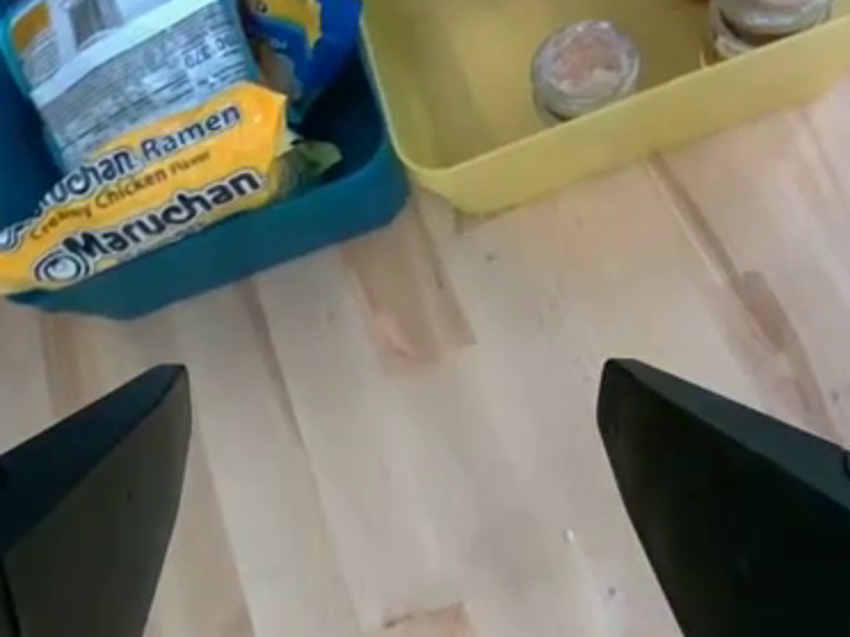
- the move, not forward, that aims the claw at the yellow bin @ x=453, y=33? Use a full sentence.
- For a straight-on approach to the yellow bin @ x=453, y=33, shift the end effector 1.7 inches right and 1.5 inches up.
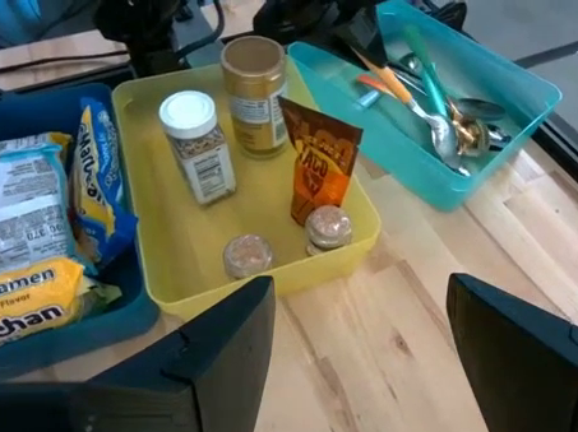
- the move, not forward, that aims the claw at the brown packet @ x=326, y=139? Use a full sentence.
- For a straight-on approach to the brown packet @ x=326, y=139, shift the end effector 0.6 inches left and 0.1 inches up.
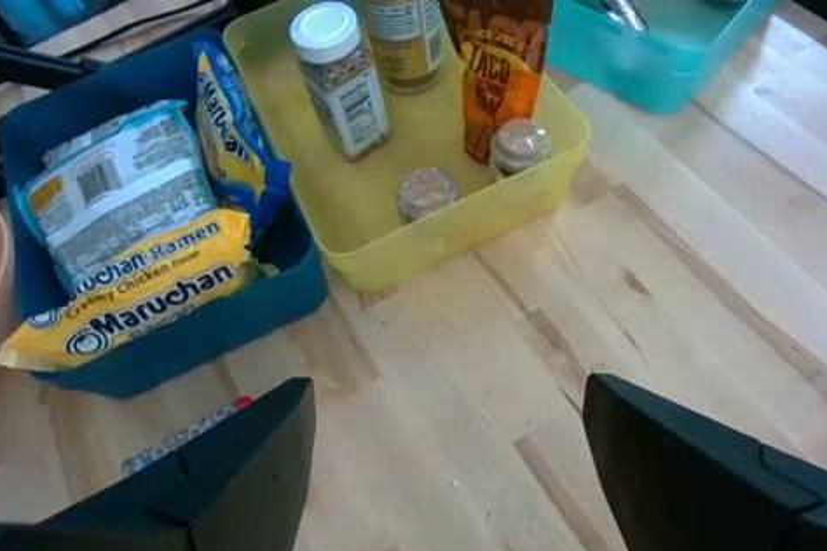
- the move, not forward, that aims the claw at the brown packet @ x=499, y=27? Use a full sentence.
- For a straight-on approach to the brown packet @ x=499, y=27, shift the end effector 1.8 inches right and 3.8 inches up.
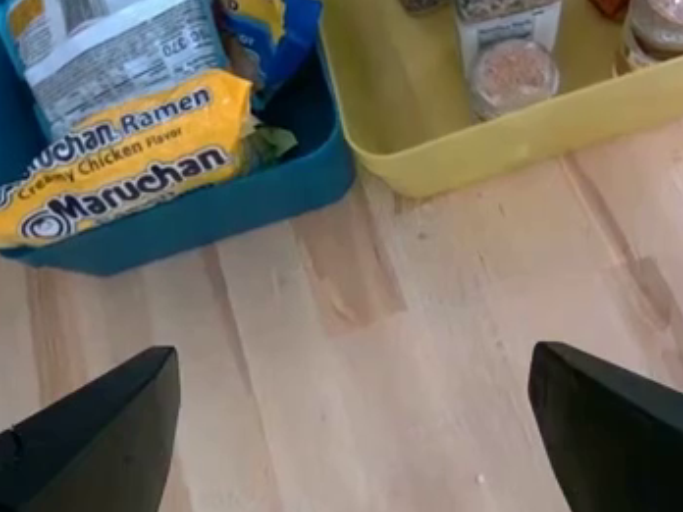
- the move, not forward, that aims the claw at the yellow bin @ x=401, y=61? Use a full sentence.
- For a straight-on approach to the yellow bin @ x=401, y=61, shift the end effector 1.6 inches right and 1.5 inches up.
